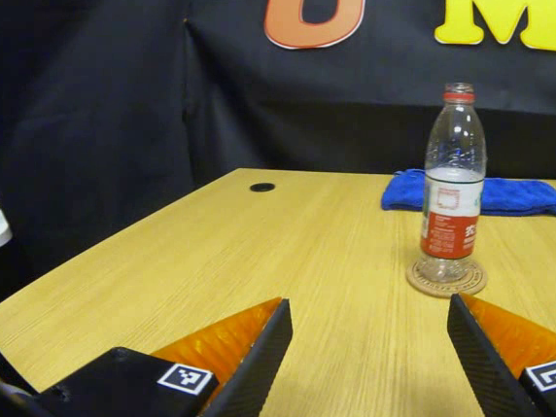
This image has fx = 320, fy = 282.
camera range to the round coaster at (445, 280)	10.8 inches.
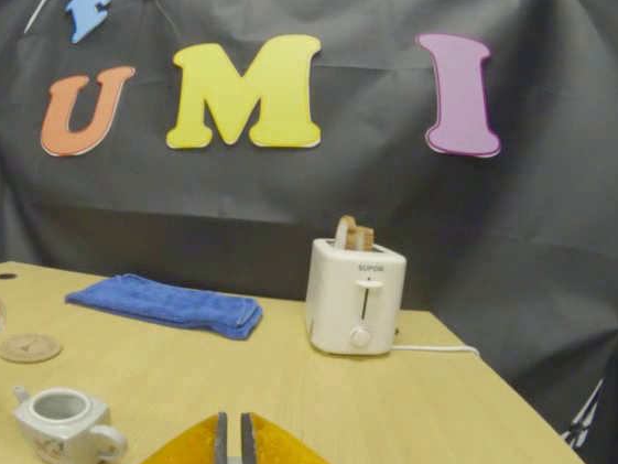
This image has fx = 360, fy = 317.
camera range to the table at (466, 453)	9.4 inches.
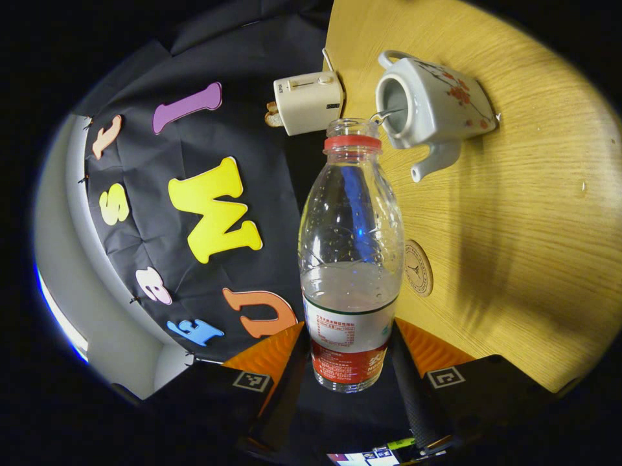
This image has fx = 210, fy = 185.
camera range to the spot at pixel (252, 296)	30.0 inches.
